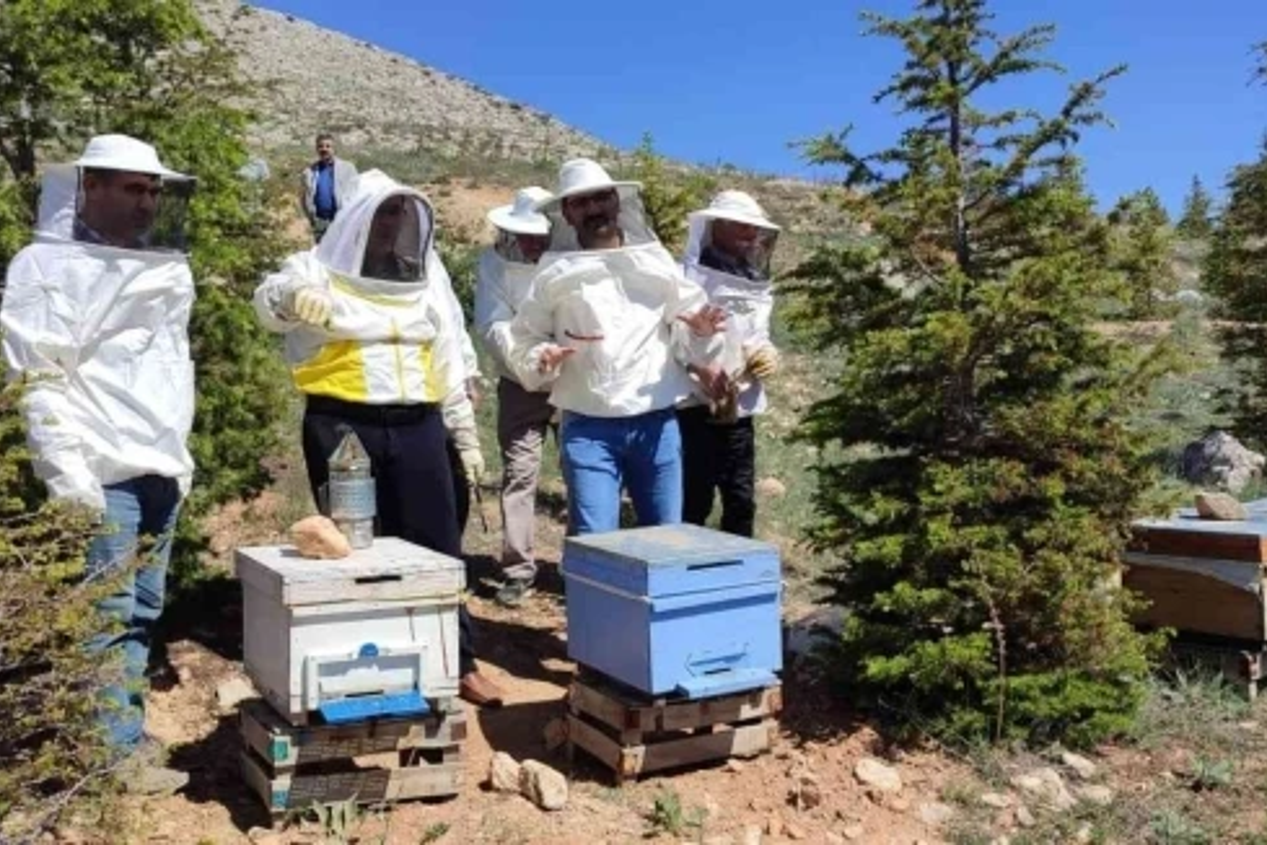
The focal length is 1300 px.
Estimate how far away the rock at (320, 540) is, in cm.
413.3
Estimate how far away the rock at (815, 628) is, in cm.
637.1
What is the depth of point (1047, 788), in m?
4.750
